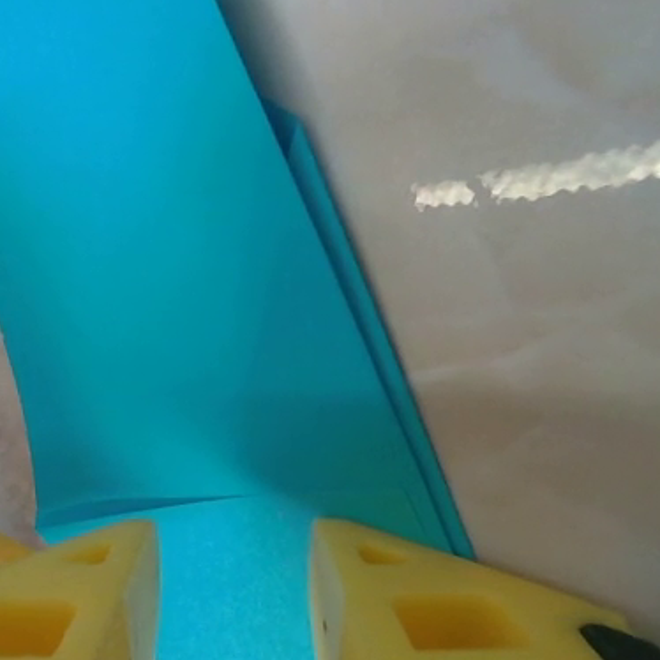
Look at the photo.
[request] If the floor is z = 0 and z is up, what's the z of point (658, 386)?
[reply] Its height is 0 mm.
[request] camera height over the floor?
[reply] It's 64 mm up.
